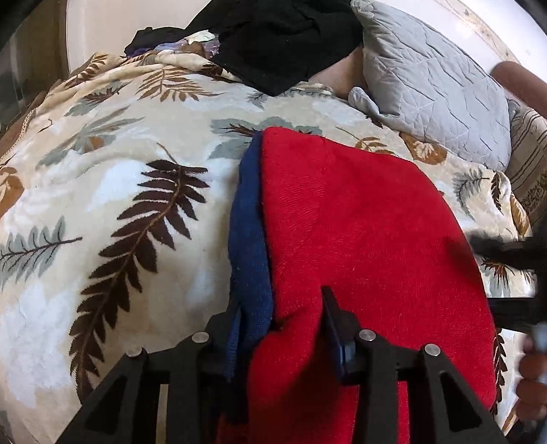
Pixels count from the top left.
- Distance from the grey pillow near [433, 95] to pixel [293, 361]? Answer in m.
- 0.511 m
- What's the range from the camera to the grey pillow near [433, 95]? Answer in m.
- 0.319 m
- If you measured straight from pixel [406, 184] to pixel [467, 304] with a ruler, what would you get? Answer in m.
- 0.130 m
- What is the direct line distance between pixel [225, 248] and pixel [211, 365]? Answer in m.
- 0.097 m
